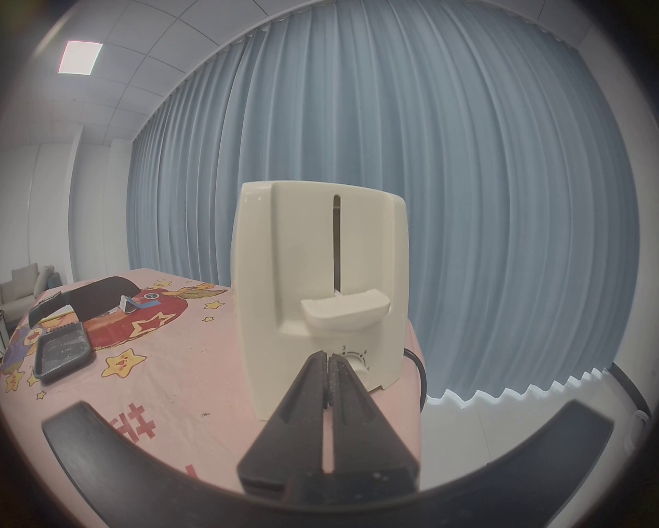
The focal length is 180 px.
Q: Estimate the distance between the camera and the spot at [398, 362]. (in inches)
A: About 5 inches.
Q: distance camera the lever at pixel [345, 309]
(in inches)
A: Around 3 inches.
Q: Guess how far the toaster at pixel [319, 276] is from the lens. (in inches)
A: Approximately 4 inches.
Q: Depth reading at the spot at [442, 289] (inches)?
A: Close to 28 inches.
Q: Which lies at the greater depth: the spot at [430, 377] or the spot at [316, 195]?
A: The spot at [430, 377] is deeper.
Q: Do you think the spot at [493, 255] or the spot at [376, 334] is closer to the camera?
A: The spot at [376, 334], it seems.
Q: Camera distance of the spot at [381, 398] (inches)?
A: Approximately 5 inches.
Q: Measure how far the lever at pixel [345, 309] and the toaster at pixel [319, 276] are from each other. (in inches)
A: About 1 inch apart.
